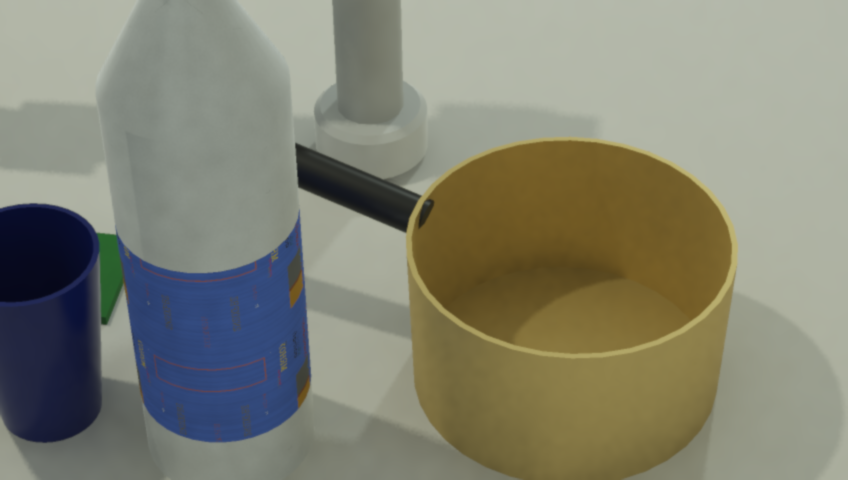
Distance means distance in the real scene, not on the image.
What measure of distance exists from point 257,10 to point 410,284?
38.2 cm

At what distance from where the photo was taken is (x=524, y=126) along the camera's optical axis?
4.130ft

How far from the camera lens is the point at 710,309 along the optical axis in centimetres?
99.7

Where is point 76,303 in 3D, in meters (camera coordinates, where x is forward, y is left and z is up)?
(1.002, 0.172, -0.031)

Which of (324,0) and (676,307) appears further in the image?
(324,0)

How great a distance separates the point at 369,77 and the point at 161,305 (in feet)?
0.910

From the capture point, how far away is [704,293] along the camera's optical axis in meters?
1.096

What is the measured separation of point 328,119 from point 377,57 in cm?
5.8

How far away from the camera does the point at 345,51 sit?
1.176m

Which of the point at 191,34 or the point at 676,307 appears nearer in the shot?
the point at 191,34

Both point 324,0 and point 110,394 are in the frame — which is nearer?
point 110,394

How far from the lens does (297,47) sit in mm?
1323

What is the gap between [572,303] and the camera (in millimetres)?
1133

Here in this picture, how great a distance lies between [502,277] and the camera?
115.0 cm

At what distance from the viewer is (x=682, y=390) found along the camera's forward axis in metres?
1.018

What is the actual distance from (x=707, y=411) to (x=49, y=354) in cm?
34.3

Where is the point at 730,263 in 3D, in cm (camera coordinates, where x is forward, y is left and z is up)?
(103.0, -15.6, -1.2)
